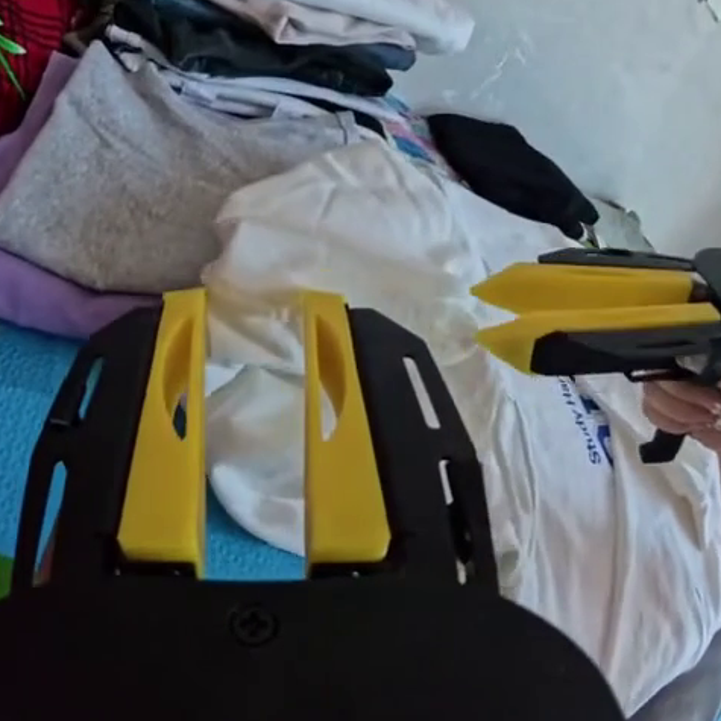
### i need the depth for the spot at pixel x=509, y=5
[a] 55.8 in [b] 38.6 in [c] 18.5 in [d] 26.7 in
[d] 26.7 in

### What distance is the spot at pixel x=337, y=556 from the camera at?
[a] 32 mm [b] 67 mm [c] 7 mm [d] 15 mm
[b] 67 mm

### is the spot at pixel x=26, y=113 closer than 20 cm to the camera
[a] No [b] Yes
[a] No

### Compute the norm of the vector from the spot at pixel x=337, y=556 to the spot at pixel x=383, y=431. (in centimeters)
2.6 cm.

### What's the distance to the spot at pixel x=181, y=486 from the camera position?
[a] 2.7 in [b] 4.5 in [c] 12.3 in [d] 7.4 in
[a] 2.7 in

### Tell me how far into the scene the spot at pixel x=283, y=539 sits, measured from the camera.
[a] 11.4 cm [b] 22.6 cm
[b] 22.6 cm

